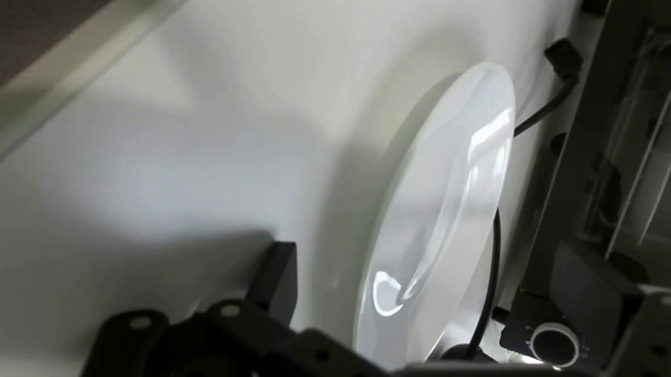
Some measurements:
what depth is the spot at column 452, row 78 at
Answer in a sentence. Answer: From where the picture was taken, the spot at column 452, row 78 is about 235 millimeters away.
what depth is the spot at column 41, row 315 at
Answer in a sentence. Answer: From where the picture was taken, the spot at column 41, row 315 is about 97 millimeters away.
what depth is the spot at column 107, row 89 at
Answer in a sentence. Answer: From where the picture was taken, the spot at column 107, row 89 is about 95 millimeters away.
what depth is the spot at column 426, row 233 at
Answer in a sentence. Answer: From where the picture was taken, the spot at column 426, row 233 is about 238 millimeters away.
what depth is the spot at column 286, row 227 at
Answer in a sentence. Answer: From where the picture was taken, the spot at column 286, row 227 is about 157 millimeters away.
